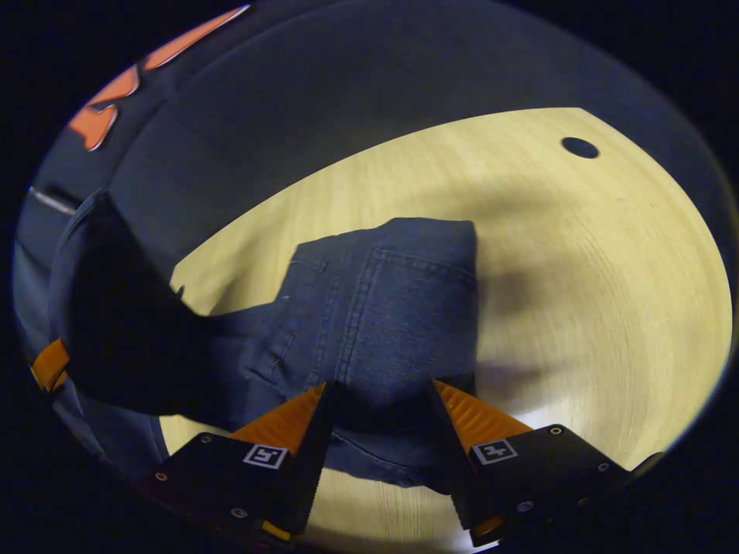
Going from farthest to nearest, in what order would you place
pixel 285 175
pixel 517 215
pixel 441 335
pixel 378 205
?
pixel 285 175, pixel 378 205, pixel 517 215, pixel 441 335

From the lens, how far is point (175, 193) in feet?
1.283

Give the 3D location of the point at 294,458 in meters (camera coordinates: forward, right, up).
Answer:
(0.066, -0.029, -0.078)

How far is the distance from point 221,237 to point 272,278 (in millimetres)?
317

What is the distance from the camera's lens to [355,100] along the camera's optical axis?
0.301m

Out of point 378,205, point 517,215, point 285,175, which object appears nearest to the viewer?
point 517,215

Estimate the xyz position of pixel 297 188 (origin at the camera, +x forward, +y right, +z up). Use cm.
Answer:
(45.5, -14.6, 20.3)

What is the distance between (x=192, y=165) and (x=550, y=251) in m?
0.591

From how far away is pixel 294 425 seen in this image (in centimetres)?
9.4

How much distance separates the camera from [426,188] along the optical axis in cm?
30.6

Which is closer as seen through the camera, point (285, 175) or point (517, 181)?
point (517, 181)

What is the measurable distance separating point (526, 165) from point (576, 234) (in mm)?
134

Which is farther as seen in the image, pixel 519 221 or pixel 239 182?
pixel 239 182

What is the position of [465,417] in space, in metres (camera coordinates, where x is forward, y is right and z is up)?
(0.095, 0.047, -0.077)

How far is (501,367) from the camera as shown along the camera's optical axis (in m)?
0.180

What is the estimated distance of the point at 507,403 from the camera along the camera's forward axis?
0.162m

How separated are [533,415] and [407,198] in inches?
12.57

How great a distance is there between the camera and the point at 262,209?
49.3cm

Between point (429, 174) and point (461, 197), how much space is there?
73 millimetres

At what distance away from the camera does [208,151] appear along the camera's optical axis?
32.4 centimetres

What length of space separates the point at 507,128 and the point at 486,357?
1.317ft

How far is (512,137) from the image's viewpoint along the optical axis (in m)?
0.280

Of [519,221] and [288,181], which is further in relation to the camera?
[288,181]
